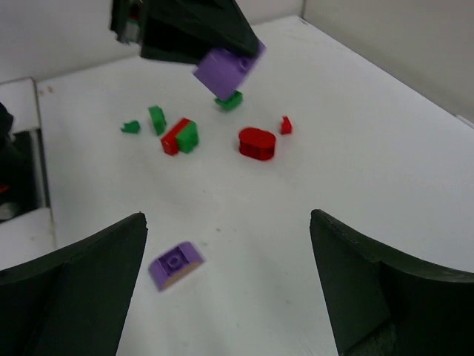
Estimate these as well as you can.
If the image is read out row by row starting from the top, is the purple brick @ (223,70) reached after the green brick @ (187,139)?
no

If they were exactly equal in size, which would fill less of the frame: the green brick @ (187,139) or the purple brick @ (223,70)?
the green brick

Is it false that the purple brick @ (223,70) is closer to the camera than the green brick @ (187,139)?
no

